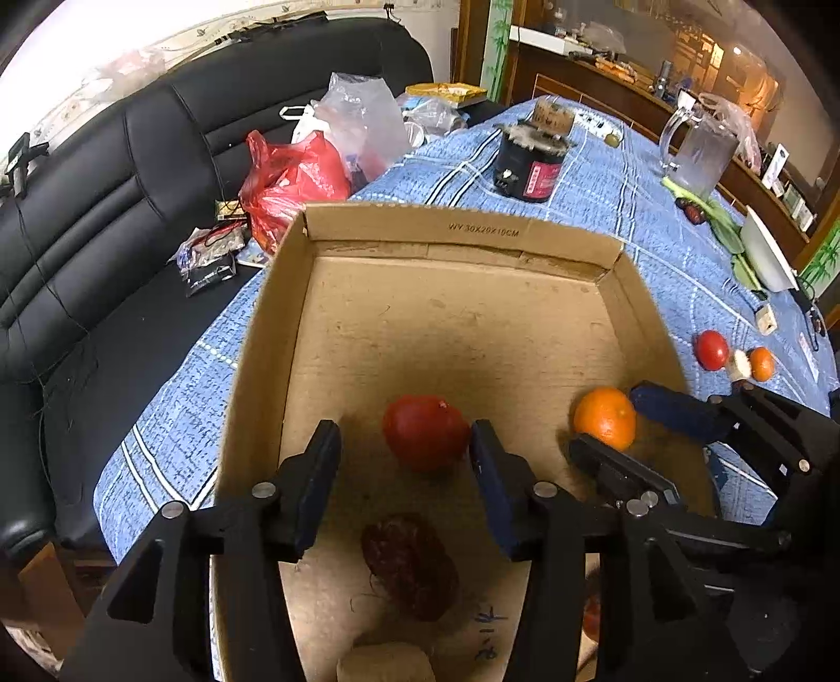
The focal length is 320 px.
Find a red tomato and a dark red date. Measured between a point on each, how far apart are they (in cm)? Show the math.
Red tomato: pixel (426, 433), depth ≈ 10.8 cm
Dark red date: pixel (410, 564), depth ≈ 8.6 cm
Difference in the image plane ≈ 4.0 cm
Depth difference = 10.8 - 8.6 = 2.2 cm
Straight-line distance = √(difference in the image plane² + depth difference²) = √(4.0² + 2.2²) = 4.6 cm
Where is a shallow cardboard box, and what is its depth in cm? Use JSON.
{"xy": [462, 239], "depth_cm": 17.2}
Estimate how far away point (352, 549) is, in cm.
10.7
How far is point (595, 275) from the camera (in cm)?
18.7
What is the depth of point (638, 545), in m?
0.048
